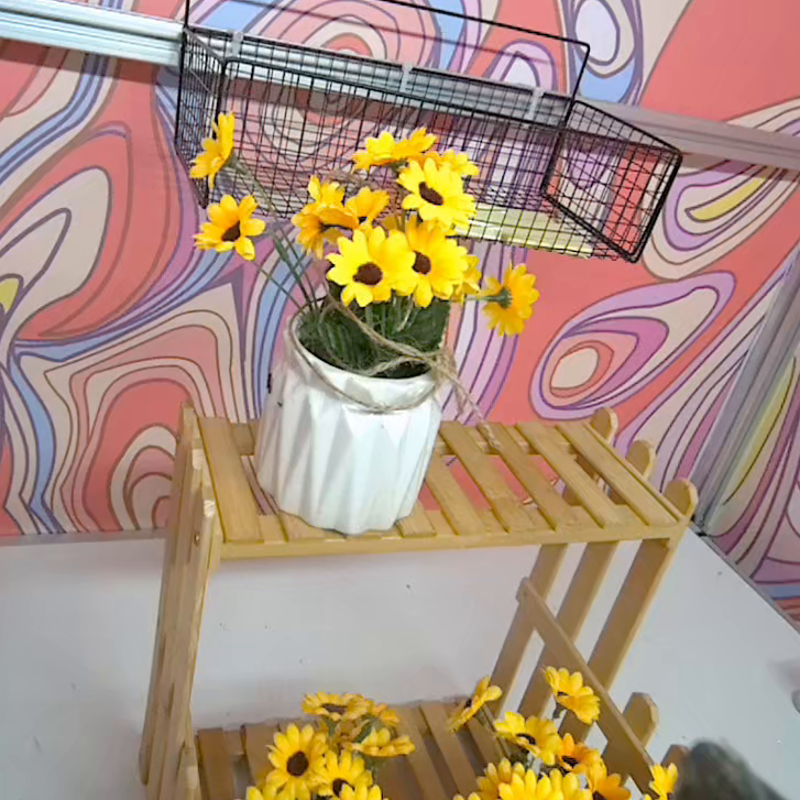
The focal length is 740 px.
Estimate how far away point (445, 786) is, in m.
0.564
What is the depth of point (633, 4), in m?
0.705
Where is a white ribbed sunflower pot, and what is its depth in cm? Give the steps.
Position in the image: (338, 455)
Endpoints: (259, 431), (428, 462)
Span in the image = sqrt((428 - 259)^2 + (462 - 431)^2) = 172 px
True span ≈ 8.4 cm
Depth = focal length * true span / span in the image = 740 * 8.4 / 172 = 36.1 cm
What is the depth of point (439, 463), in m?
0.435
